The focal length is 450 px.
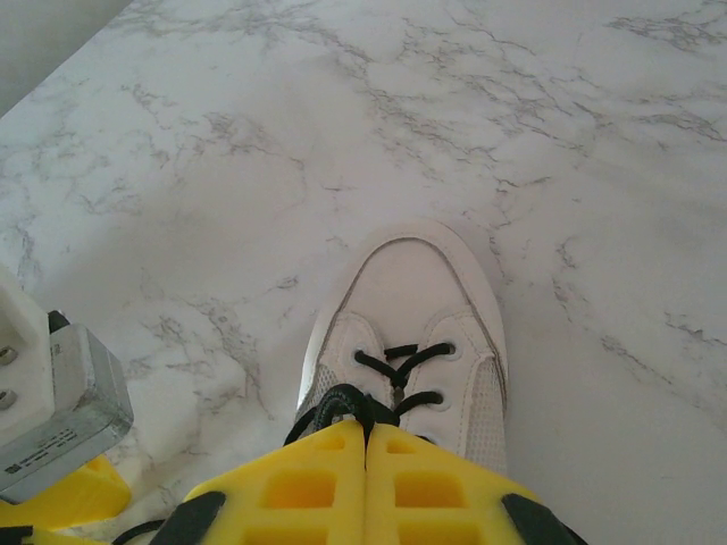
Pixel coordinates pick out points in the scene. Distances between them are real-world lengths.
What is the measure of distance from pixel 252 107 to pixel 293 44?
3.11 inches

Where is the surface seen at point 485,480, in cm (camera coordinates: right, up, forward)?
(1.9, -3.1, 6.8)

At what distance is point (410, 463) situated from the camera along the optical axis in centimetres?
7.3

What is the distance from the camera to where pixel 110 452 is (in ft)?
0.791

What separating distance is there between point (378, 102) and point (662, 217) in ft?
0.646

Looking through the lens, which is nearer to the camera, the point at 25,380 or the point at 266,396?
the point at 25,380

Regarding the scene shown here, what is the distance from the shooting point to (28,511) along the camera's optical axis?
189 millimetres

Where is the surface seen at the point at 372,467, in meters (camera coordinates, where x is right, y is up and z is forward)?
(0.001, -0.031, 0.072)

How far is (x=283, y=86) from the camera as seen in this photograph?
367 mm

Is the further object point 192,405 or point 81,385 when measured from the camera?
point 192,405

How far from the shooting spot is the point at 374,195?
0.279 meters

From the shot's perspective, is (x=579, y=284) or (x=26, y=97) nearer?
(x=579, y=284)

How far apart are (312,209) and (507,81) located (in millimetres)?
155

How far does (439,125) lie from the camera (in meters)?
0.294

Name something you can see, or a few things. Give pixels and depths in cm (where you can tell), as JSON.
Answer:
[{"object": "white sneaker", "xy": [415, 295], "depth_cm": 17.8}, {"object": "black laces", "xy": [392, 363]}]

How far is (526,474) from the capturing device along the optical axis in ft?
0.593

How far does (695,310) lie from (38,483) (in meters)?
0.263

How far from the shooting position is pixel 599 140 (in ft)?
0.827
